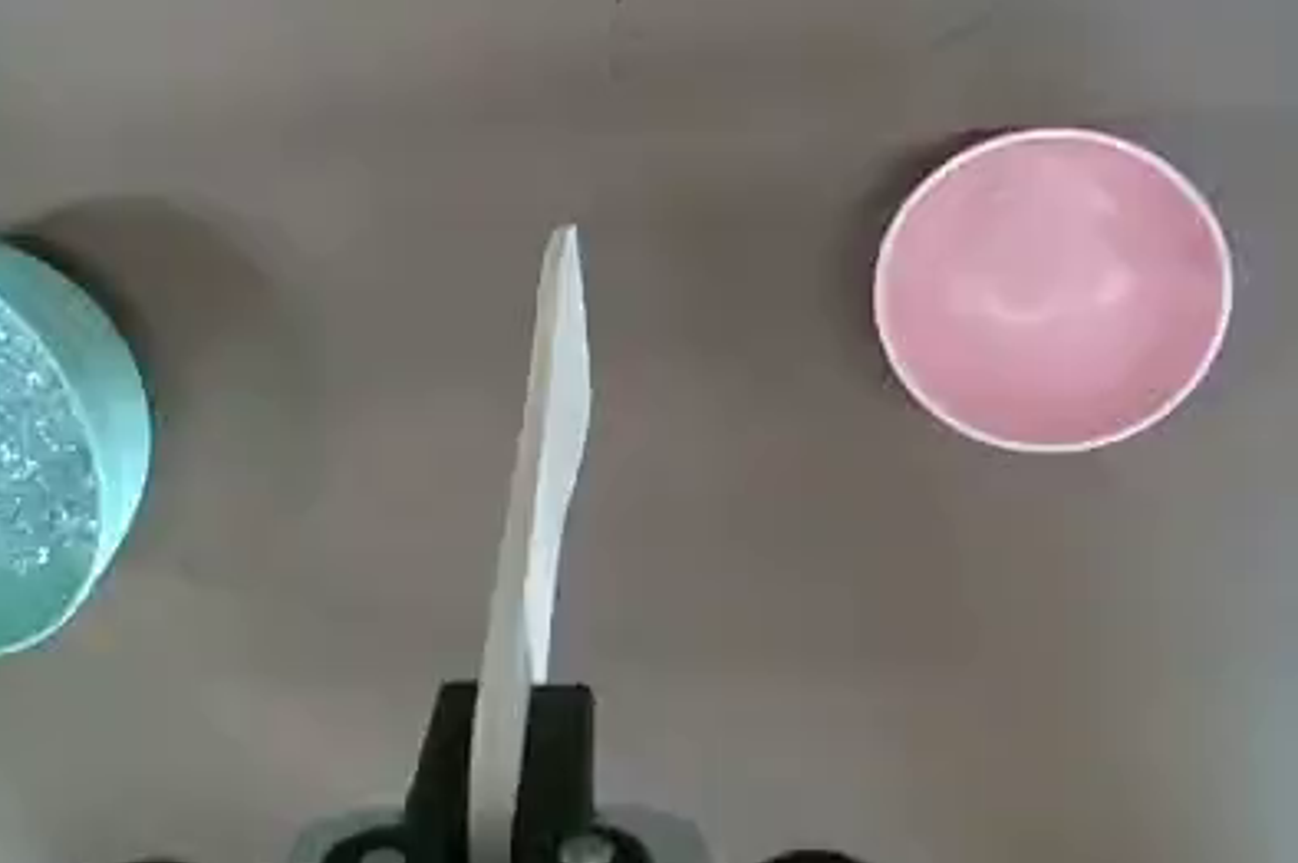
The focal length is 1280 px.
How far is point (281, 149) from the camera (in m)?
0.57
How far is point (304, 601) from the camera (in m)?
0.64
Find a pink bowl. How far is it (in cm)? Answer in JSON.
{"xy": [1055, 275], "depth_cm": 49.5}
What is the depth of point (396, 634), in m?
0.63
